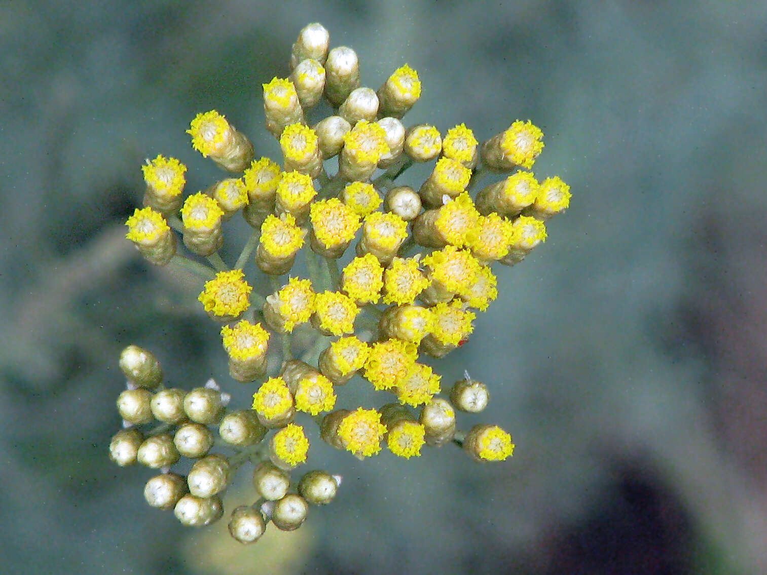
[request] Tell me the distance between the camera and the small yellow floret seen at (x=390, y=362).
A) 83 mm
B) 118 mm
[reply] A) 83 mm
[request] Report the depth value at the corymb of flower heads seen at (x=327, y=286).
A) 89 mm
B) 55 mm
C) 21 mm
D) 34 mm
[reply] A) 89 mm
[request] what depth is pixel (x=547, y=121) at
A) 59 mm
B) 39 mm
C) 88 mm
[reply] C) 88 mm
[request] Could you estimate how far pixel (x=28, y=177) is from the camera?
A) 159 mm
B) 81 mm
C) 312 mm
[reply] B) 81 mm
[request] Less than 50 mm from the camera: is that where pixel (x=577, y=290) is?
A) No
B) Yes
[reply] A) No
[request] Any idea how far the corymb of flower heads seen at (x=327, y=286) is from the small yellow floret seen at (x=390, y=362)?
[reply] 10 mm
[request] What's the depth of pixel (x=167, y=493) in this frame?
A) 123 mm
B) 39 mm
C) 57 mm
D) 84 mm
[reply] D) 84 mm
